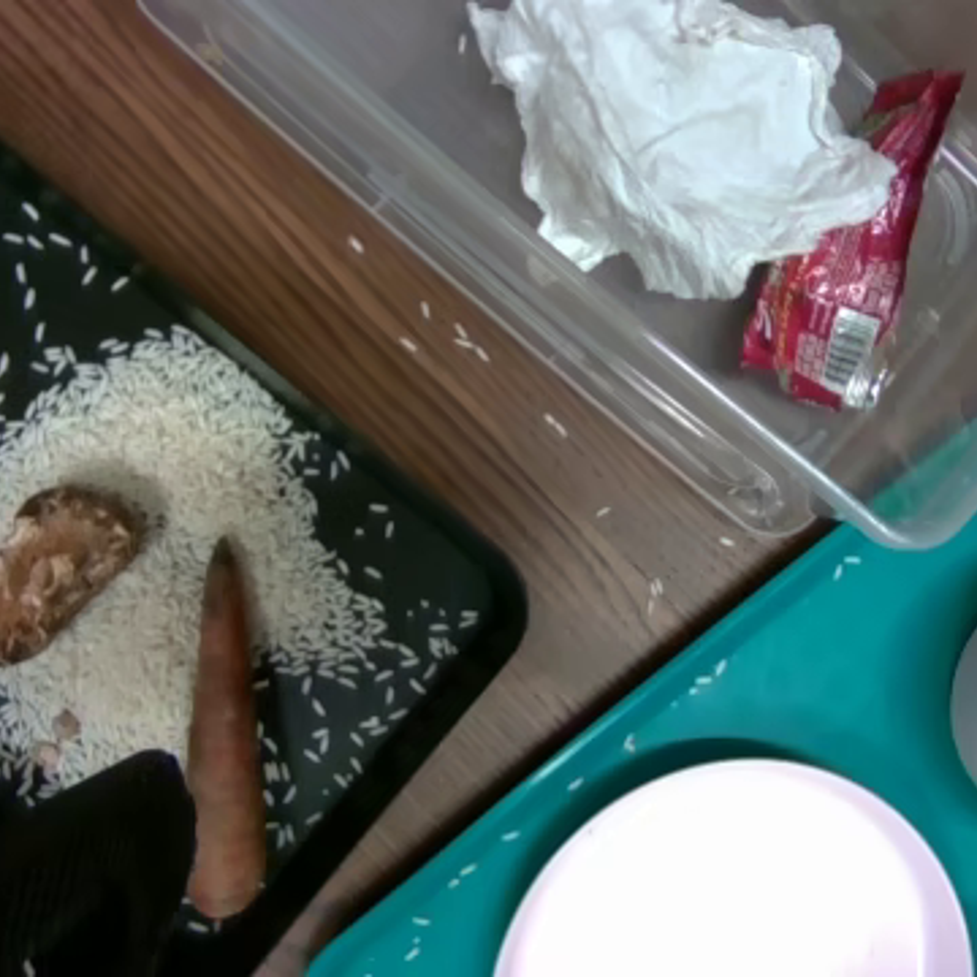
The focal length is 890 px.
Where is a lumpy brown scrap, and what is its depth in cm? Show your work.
Position in the image: (39, 568)
Endpoints: (2, 541), (75, 614)
Apparent size = √((75 − 2)² + (614 − 541)²) = 103 px
Actual size ≈ 3.3 cm
Depth = focal length × actual size / apparent size = 890 × 3.3 / 103 = 28.5 cm
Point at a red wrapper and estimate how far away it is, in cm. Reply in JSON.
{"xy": [848, 259], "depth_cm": 33.1}
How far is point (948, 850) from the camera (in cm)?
36.2
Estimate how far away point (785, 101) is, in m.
0.315
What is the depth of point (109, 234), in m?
0.302
